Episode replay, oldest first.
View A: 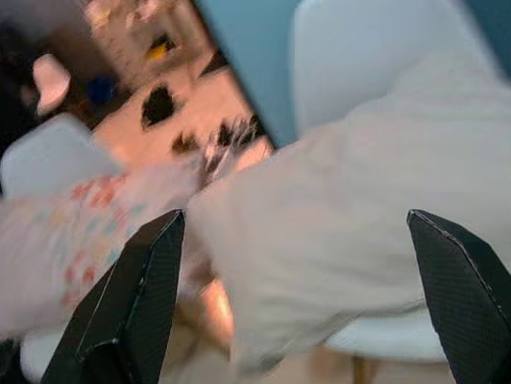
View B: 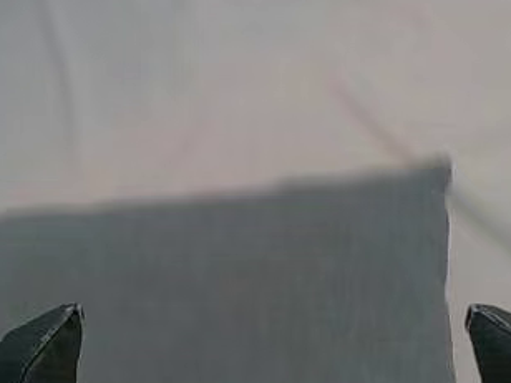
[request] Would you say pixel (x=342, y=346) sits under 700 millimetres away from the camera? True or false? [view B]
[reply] true
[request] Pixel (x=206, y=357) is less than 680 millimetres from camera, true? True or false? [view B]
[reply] true
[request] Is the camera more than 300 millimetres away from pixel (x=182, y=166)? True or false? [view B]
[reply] true
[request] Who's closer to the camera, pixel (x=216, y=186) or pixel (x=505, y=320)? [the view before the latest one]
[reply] pixel (x=505, y=320)
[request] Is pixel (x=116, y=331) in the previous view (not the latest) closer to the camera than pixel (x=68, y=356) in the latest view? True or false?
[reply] true
